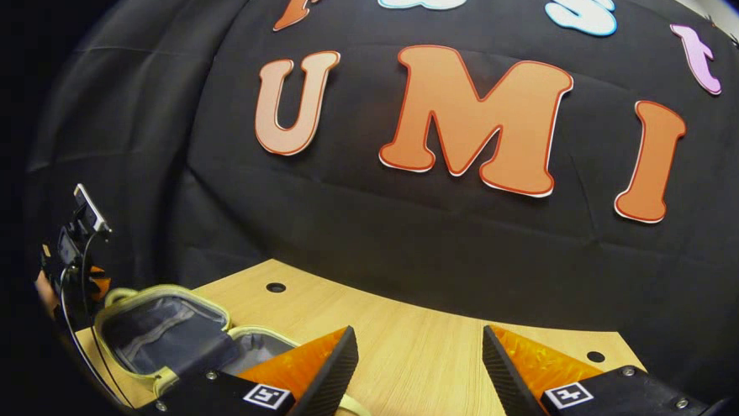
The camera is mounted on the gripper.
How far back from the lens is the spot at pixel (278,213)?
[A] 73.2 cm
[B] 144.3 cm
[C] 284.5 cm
A
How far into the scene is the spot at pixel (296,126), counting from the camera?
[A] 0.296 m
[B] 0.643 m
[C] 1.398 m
B
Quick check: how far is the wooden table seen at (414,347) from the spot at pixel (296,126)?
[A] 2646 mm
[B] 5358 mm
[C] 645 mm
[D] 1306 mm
C
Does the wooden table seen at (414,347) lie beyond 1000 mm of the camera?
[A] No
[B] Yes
A
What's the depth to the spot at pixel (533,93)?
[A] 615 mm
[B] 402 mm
B
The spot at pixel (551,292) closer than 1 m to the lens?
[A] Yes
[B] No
A
